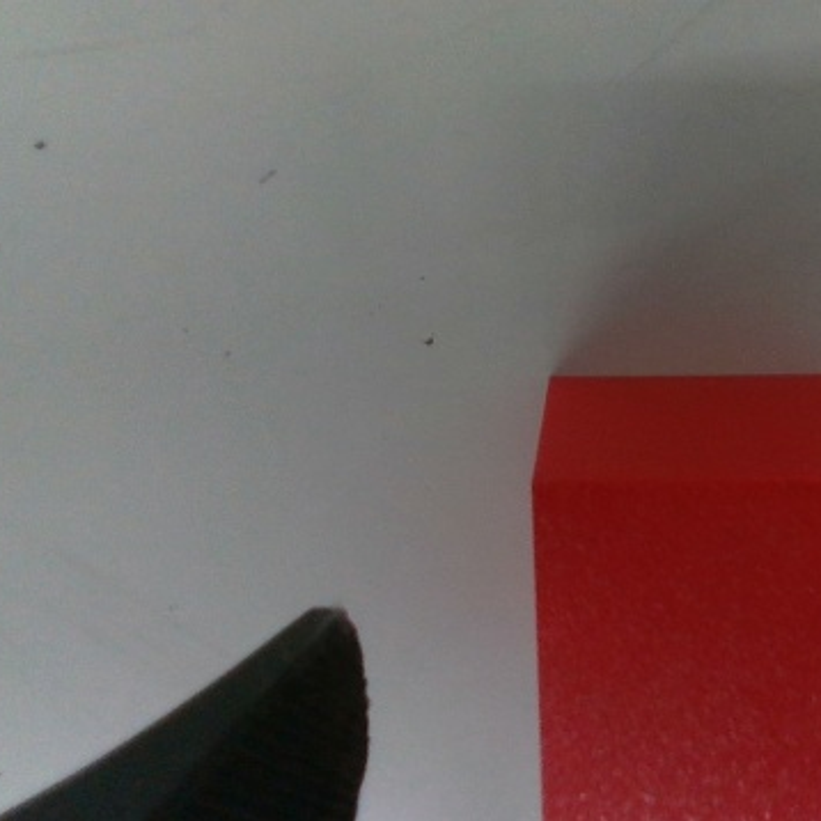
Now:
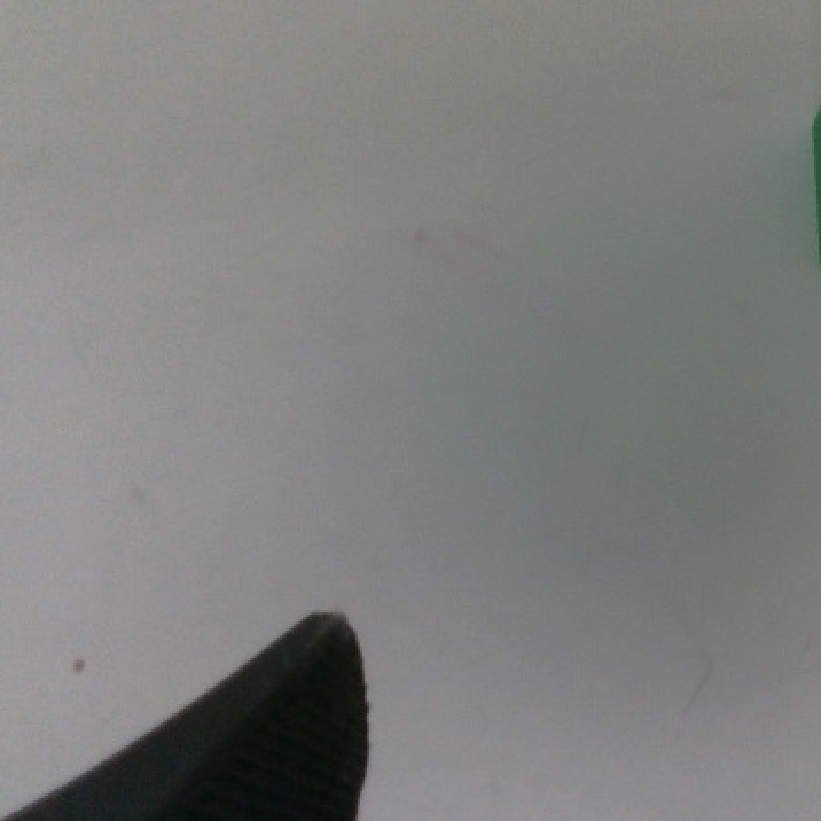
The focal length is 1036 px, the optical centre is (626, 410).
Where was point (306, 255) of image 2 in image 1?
out of view
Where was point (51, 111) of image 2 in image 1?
out of view
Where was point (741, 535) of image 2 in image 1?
out of view
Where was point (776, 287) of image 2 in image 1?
out of view
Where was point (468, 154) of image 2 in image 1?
out of view
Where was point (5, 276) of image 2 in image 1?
out of view
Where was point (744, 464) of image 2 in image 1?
out of view
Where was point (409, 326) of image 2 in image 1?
out of view
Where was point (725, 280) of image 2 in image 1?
out of view
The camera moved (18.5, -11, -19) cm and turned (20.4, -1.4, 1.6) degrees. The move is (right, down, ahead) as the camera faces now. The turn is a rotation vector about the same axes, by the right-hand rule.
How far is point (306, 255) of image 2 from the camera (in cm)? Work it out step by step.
Match in image 1: out of view, so can't triangulate
Estimated depth ≈ 36.0 cm
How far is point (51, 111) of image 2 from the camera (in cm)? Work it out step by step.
Match in image 1: out of view, so can't triangulate
Estimated depth ≈ 36.4 cm
